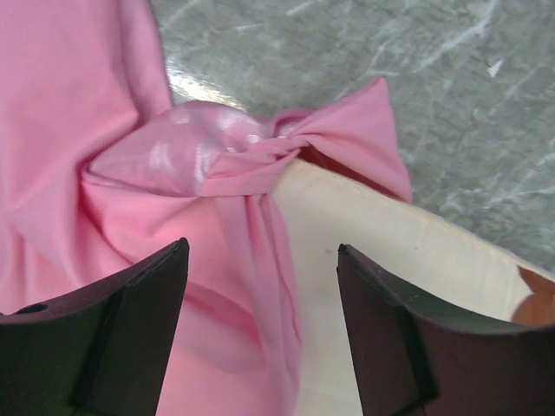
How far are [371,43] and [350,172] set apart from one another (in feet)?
0.421

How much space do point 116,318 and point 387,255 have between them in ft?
0.626

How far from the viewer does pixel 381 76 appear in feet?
0.974

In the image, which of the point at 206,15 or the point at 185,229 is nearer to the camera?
the point at 185,229

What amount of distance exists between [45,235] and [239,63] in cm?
19.1

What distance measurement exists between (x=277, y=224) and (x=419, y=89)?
0.192 metres

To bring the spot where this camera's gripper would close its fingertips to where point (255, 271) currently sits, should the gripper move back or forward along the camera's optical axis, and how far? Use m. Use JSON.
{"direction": "forward", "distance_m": 0.066}

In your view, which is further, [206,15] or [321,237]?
[206,15]

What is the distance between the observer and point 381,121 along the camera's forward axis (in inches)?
9.60

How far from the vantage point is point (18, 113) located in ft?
0.727

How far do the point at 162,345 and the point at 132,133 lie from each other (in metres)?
0.166

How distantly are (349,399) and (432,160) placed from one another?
21.9 cm

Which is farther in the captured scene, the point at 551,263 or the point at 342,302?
the point at 551,263

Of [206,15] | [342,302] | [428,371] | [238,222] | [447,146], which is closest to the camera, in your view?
[428,371]

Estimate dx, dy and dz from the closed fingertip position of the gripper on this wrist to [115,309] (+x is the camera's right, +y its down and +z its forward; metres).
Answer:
(-0.034, 0.007, -0.066)

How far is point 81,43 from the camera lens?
0.222 metres

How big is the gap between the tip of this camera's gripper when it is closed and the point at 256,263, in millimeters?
69

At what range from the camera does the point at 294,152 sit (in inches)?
8.78

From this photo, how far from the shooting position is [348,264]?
0.130 m

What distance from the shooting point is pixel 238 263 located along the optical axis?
0.213 meters

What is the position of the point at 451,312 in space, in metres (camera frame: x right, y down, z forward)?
(0.040, 0.023, 0.077)

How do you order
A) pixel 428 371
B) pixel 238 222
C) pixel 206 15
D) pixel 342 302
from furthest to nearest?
1. pixel 206 15
2. pixel 238 222
3. pixel 342 302
4. pixel 428 371

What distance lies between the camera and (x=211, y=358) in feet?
0.722

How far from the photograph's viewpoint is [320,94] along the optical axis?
292 millimetres

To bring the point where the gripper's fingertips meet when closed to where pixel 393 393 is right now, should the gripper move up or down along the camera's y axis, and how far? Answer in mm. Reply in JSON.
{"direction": "down", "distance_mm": 26}

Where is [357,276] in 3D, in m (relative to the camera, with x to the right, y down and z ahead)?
(0.027, 0.022, 0.114)

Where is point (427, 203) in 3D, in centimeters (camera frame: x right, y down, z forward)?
(14.4, -0.7, 32.2)
